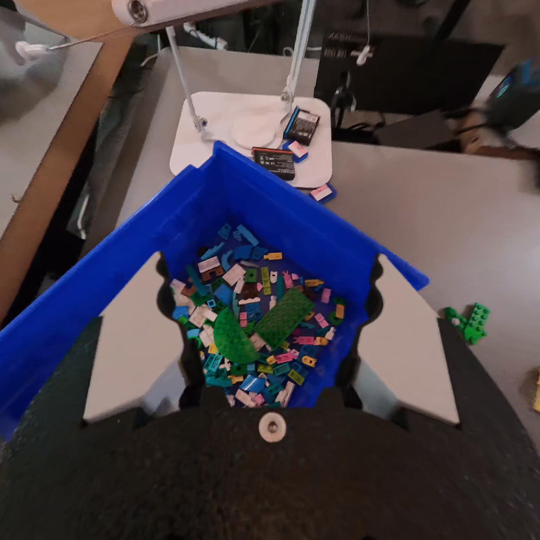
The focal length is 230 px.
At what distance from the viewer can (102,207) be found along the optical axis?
0.297 metres

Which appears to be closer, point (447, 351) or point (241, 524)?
point (241, 524)

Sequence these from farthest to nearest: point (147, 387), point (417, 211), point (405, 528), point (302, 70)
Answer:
1. point (302, 70)
2. point (417, 211)
3. point (147, 387)
4. point (405, 528)

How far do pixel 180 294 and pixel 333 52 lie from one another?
41.1 centimetres

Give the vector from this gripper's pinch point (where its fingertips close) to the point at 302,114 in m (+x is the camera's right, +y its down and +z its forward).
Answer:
(0.048, -0.214, 0.181)

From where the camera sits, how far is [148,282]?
100mm

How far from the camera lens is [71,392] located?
59 millimetres

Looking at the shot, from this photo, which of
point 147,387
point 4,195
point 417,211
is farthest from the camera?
point 417,211

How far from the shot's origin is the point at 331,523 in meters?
0.038

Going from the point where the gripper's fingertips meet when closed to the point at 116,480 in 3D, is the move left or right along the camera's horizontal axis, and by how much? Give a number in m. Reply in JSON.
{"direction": "left", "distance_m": 0.029}

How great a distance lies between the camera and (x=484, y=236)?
0.293 m

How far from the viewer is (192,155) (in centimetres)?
32.0

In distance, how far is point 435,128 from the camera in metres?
0.354

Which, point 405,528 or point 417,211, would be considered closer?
point 405,528

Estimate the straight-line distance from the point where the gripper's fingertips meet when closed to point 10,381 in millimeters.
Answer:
223

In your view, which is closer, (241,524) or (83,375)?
(241,524)

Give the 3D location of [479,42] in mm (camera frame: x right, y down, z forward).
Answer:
(292, -317, 315)

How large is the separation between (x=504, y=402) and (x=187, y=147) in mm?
383

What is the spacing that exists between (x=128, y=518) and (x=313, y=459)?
3.3 centimetres

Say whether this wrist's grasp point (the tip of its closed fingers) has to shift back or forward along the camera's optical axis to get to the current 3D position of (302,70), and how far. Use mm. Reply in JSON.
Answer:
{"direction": "forward", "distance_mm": 232}

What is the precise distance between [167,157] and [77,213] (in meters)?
0.141

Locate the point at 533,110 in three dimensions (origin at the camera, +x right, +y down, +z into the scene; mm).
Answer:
(363, -220, 312)

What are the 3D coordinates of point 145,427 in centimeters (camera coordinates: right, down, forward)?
(-2.7, 3.4, 4.9)

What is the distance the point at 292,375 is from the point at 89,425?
0.203m

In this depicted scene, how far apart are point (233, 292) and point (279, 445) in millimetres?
215

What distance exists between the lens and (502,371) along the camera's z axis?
24.3 cm

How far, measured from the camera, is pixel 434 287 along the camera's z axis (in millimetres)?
271
